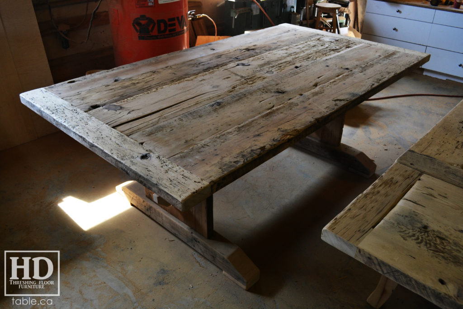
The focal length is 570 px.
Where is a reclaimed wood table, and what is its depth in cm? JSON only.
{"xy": [220, 118], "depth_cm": 280.7}
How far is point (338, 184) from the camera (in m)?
3.86
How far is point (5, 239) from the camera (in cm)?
328.4
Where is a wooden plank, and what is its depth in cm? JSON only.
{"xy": [171, 67], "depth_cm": 339.6}
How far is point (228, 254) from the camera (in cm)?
301.4
